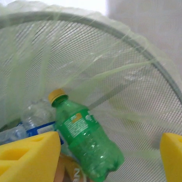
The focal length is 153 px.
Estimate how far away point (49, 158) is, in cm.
8.1
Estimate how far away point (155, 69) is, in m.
0.20
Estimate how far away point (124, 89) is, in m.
0.24
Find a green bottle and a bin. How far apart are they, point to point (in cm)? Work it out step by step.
Green bottle: pixel (86, 141), depth ≈ 21.5 cm
Bin: pixel (132, 77), depth ≈ 22.4 cm
Difference in the image plane ≈ 11.3 cm
Depth difference = 22.4 − 21.5 = 0.9 cm
Total distance = √(difference in the image plane² + depth difference²) = √(11.3² + 0.9²) = 11.3 cm
